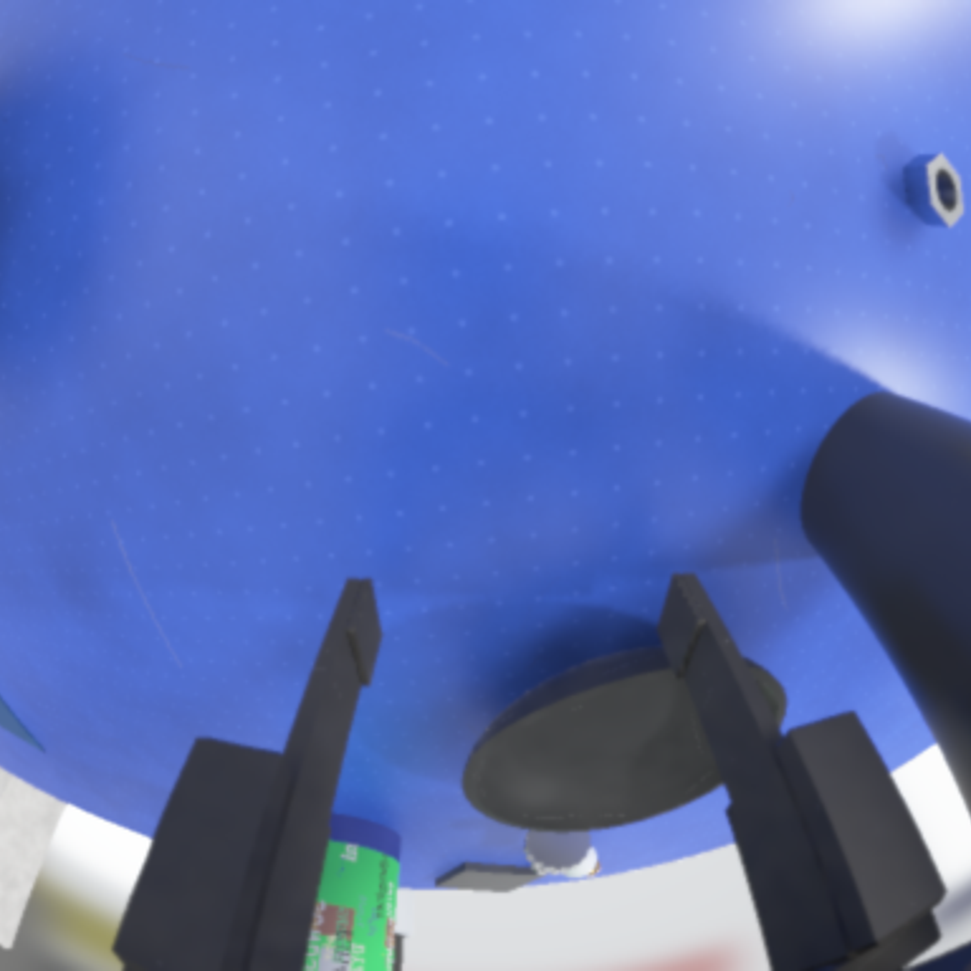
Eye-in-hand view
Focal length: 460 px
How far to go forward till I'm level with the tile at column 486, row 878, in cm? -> around 0.7 cm
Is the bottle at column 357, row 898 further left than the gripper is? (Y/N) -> Y
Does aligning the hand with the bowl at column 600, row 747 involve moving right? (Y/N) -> Y
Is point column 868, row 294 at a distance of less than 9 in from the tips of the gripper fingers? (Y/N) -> Y
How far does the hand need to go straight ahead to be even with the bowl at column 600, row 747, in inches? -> around 0.3 in
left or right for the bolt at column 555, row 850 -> right
